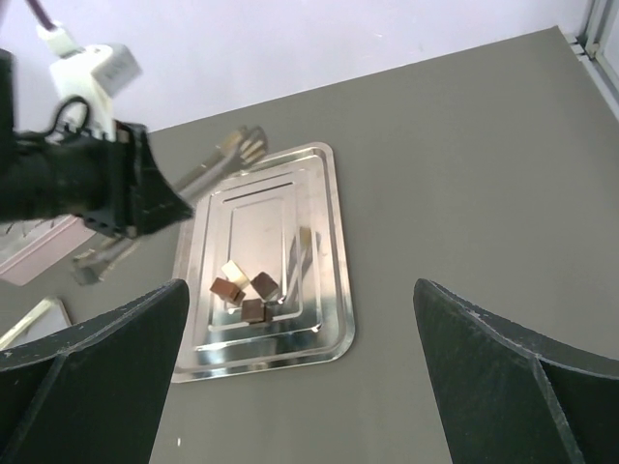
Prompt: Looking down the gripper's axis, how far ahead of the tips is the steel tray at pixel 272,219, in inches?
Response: 11.8

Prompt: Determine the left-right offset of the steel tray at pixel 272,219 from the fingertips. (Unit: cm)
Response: 5.1 left

